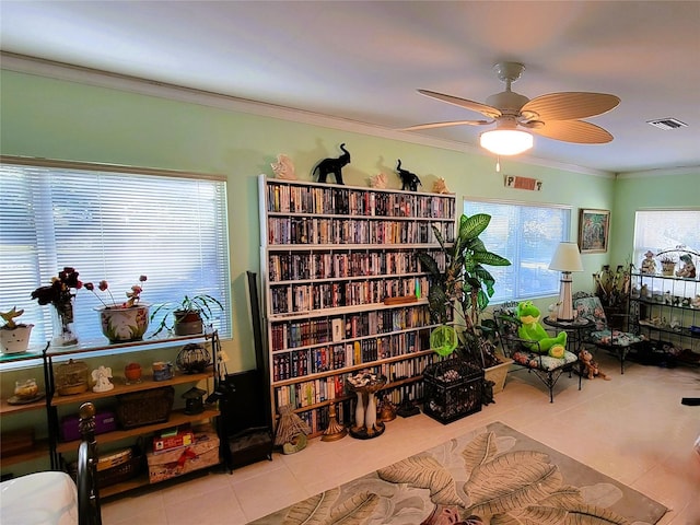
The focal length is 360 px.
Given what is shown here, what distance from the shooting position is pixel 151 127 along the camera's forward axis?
236 centimetres

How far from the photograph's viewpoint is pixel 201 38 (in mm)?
1758

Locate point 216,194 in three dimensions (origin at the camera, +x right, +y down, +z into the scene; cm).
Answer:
(-98, -50, 262)

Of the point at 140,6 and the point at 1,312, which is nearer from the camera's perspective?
the point at 140,6

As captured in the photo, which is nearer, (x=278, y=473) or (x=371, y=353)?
(x=278, y=473)

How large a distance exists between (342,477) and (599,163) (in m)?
4.94

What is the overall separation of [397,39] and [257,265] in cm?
182

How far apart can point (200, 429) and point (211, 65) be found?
237 cm

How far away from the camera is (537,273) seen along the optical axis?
4742mm

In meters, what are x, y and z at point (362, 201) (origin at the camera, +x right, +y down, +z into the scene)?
(0.11, -0.52, 3.08)

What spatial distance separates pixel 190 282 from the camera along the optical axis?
2.59 m

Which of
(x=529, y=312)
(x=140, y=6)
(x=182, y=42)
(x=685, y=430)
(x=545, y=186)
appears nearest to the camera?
(x=140, y=6)

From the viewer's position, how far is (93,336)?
90.7 inches

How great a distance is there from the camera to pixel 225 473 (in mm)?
2451

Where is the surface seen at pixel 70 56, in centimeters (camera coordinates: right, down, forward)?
(-154, -114, 197)

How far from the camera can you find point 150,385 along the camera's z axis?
2221 millimetres

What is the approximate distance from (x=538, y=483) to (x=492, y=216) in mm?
2810

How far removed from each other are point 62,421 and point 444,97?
278 centimetres

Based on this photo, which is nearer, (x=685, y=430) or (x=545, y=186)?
(x=685, y=430)

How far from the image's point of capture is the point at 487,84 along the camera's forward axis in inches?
88.4

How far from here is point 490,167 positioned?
4.11m

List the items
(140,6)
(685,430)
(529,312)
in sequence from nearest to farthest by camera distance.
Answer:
(140,6)
(685,430)
(529,312)

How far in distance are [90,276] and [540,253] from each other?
4.89 m
